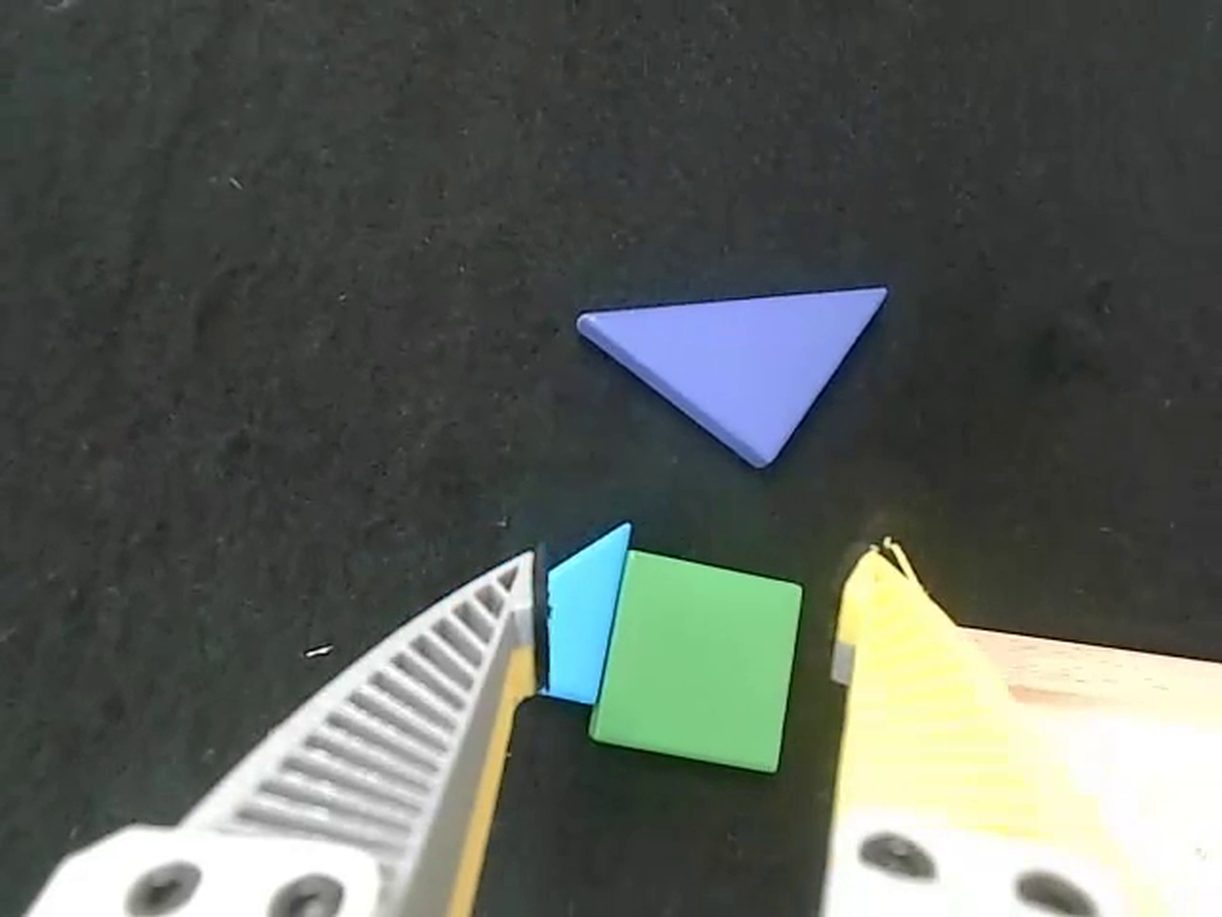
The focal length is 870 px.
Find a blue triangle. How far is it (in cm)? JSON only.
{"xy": [745, 367], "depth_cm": 17.1}
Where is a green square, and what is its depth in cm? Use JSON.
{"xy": [701, 639], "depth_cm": 15.9}
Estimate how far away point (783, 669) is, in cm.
16.0
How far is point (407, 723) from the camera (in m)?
0.096
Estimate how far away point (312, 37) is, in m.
0.178
